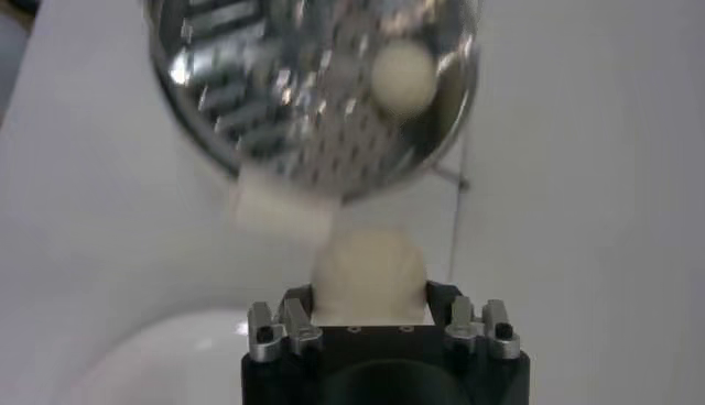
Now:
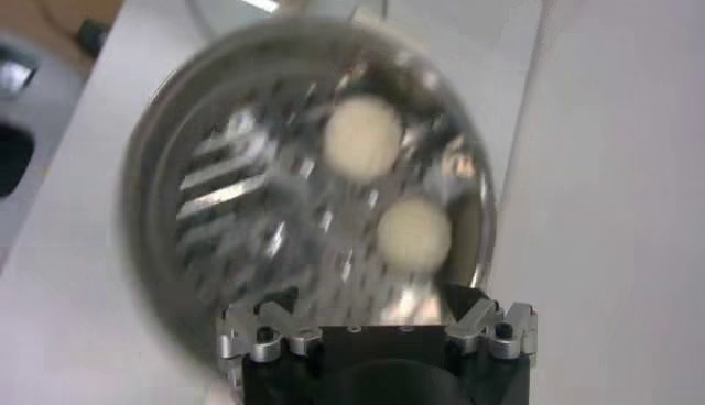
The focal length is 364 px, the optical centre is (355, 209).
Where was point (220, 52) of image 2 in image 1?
out of view
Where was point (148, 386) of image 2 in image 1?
[158, 269]
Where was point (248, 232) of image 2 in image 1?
[253, 70]
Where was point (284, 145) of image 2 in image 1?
out of view
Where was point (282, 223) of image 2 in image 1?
[283, 70]
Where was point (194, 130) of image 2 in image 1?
out of view
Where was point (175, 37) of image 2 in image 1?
out of view
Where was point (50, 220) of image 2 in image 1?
[32, 107]
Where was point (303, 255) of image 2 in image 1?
[307, 97]
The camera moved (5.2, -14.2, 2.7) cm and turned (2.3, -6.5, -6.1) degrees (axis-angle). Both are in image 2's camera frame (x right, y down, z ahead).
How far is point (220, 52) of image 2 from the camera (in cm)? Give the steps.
Same point in image 1: out of view, so can't triangulate
Estimated depth ≈ 26.8 cm
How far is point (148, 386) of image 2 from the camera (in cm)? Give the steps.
Same point in image 1: (158, 269)
Lens distortion: small
Without the rotation = (158, 269) rotated by (-2.3, 6.5, 6.1) degrees = (202, 262)
Disparity in y = 262 - 386 = -124 px
Pixels from centre = 262 - 209 = 53 px
Depth = (focal length * move down - pixels from centre * move ahead) / disparity = (364 * (-14.2) - 53 * 2.7) / (-124) = (-5168.8 - 143.1) / (-124) = -5311.9 / (-124) = 42.8 cm
